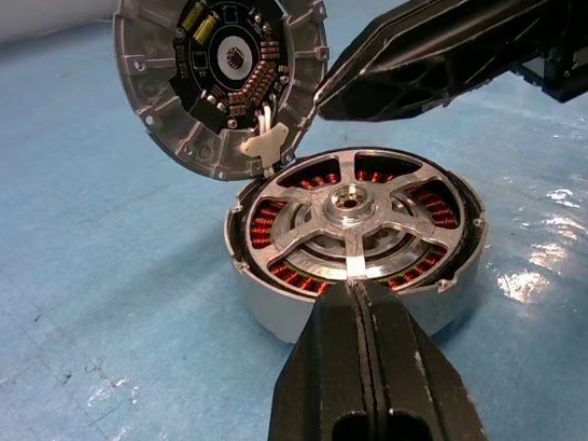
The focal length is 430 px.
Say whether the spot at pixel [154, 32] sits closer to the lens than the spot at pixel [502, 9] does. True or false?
False.
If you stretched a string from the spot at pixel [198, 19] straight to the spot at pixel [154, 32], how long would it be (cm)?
2 cm.
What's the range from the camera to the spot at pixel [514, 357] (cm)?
14 cm.
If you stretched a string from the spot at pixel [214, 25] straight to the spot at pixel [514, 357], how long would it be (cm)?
16 cm.
